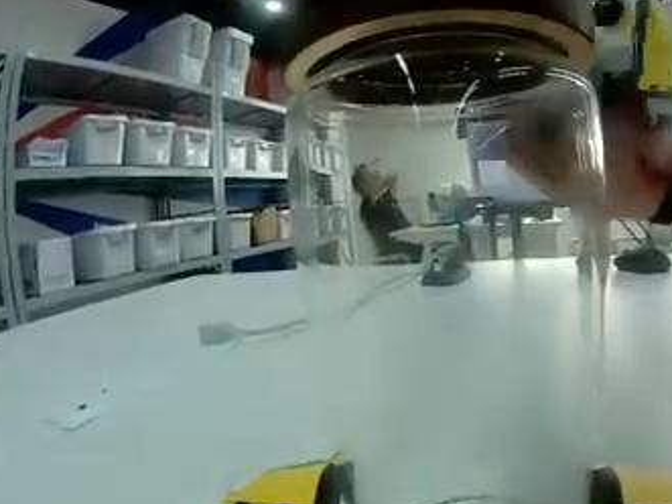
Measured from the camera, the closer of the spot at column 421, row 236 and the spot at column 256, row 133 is the spot at column 421, row 236.
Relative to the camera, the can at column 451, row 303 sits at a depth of 7.7 centimeters.
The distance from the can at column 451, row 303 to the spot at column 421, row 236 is 1.4 centimeters.
